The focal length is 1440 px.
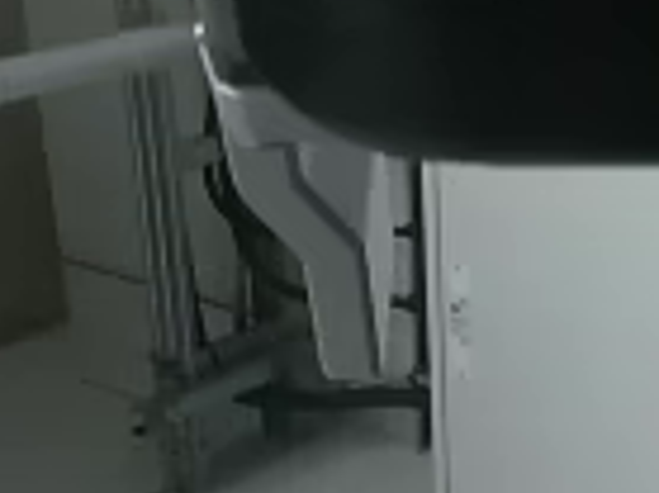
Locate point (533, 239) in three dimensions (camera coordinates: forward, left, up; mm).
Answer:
(1673, -237, 9)

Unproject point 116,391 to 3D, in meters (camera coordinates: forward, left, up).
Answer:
(2.497, 0.354, -0.244)

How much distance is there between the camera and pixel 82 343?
2.666 m

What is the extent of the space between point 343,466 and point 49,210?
0.865 m

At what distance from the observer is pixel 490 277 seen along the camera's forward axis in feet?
5.684

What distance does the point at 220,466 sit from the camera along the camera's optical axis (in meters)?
2.207

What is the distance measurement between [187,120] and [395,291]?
375mm

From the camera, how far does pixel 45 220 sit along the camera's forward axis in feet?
8.944

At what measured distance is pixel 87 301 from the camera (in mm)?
2662

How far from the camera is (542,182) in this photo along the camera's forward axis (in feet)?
5.387

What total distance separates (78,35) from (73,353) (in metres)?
0.584

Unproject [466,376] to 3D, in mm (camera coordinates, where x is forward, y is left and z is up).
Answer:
(1804, -172, -164)

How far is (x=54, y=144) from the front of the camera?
103.08 inches

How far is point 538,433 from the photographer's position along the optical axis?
5.716 ft

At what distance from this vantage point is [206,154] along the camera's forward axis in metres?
2.040

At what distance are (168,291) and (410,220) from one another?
1.151 ft

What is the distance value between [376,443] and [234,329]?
0.284 metres

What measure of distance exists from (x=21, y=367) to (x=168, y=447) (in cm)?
63.1
